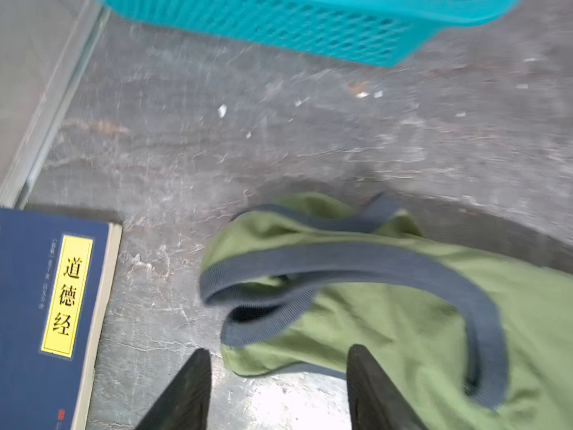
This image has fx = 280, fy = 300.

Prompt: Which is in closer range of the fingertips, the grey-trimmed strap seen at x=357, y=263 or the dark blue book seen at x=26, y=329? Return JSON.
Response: {"value": "grey-trimmed strap"}

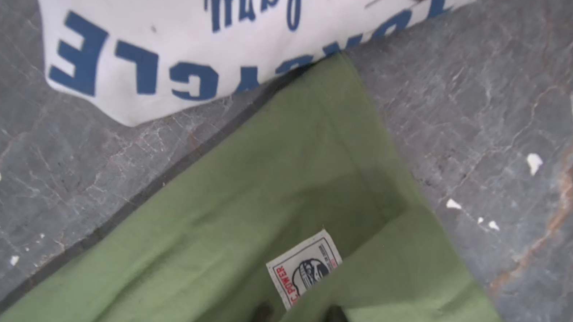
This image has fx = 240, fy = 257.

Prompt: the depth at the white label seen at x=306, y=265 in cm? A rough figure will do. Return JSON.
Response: {"value_cm": 14}

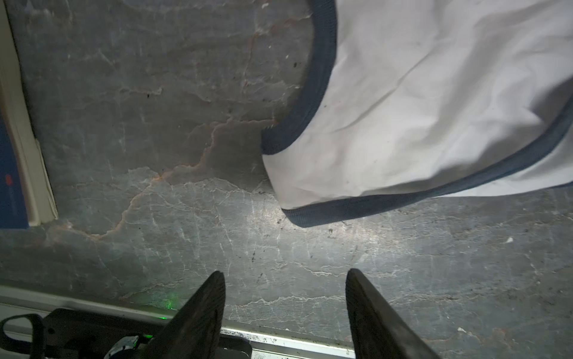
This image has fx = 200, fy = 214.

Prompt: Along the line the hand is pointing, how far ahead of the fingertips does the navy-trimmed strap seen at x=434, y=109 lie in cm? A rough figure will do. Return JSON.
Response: {"value_cm": 10}

